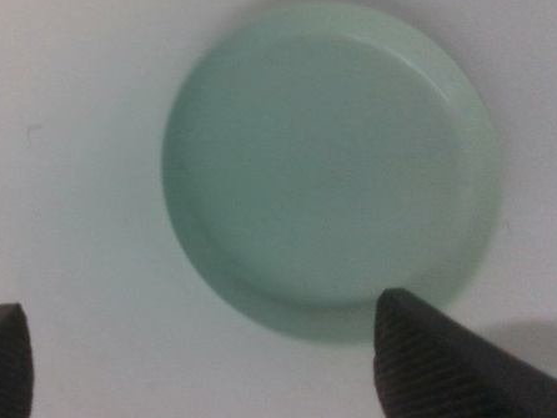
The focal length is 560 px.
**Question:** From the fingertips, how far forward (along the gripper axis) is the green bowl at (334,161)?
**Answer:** Looks like 21.0cm.

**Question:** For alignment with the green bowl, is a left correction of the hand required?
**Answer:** No.

